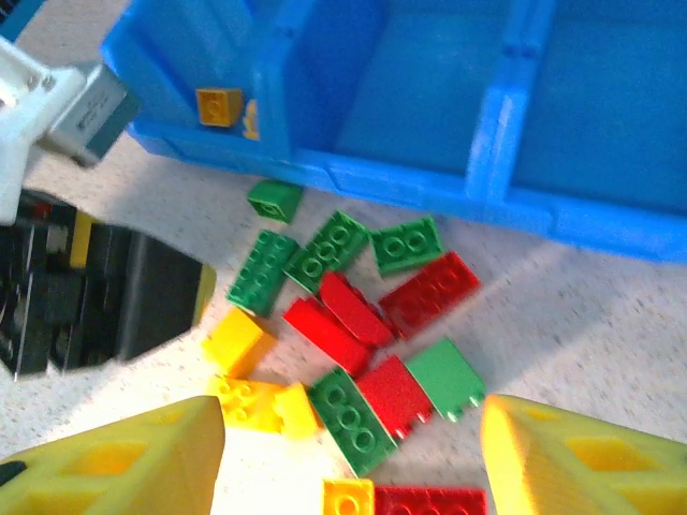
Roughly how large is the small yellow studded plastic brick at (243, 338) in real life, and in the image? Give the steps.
Real size ≈ 3.8 cm
Edge pixels: (219, 365), (257, 324)
Apparent size = √((257 - 219)² + (365 - 324)²) = 56 px
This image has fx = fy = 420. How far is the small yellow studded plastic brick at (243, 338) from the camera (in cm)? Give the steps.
Distance = focal length · real size / apparent size = 420 · 3.8 / 56 = 28.5 cm
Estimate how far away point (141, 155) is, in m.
0.43
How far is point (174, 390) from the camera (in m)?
0.32
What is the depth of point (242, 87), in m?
0.42
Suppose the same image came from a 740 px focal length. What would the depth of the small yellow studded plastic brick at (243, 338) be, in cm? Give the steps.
Distance = focal length · real size / apparent size = 740 · 3.8 / 56 = 50.2 cm
